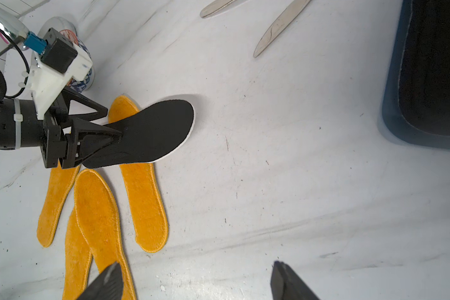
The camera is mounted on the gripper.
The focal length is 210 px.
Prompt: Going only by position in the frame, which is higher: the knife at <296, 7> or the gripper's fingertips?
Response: The knife at <296, 7>

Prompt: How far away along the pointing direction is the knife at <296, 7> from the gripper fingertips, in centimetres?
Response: 22.6 cm

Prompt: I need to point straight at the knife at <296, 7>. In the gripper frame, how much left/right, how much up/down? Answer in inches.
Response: Right 4.3 in and up 4.6 in

